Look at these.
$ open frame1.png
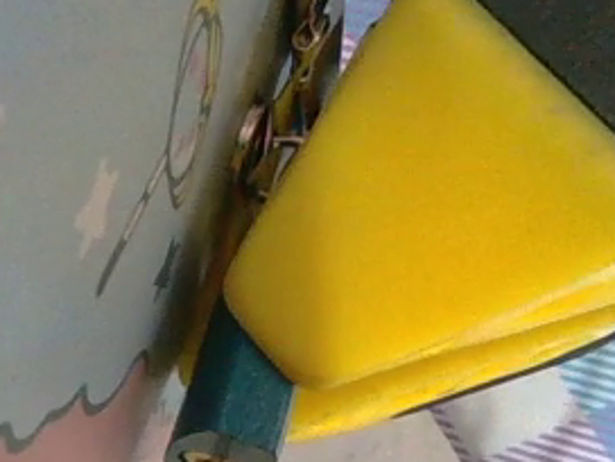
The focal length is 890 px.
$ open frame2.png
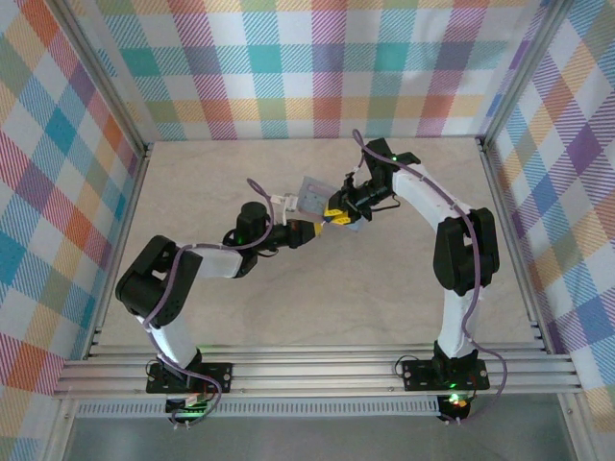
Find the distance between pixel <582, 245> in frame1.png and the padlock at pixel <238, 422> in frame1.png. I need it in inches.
1.4
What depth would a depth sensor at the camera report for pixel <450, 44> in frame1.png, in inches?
3.4
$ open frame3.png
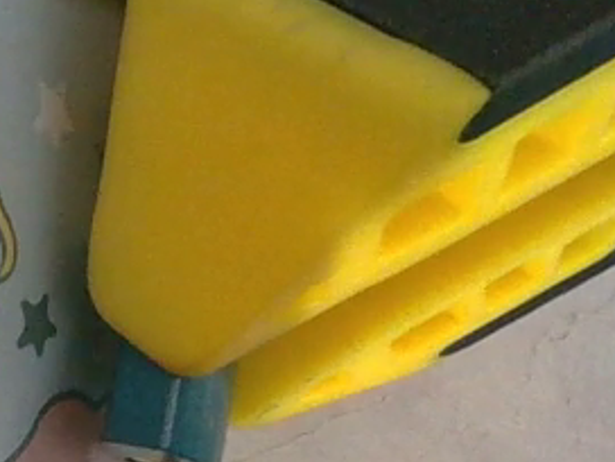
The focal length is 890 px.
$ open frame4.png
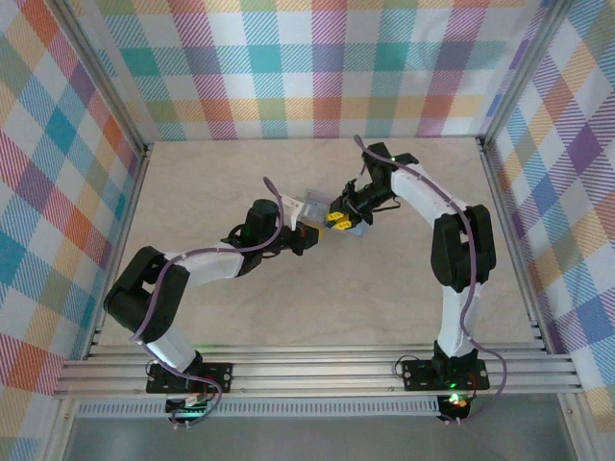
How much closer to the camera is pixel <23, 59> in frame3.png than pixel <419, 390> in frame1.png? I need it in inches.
1.1
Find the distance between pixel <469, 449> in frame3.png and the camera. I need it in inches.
13.5
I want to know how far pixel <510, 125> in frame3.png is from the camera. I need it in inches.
3.1
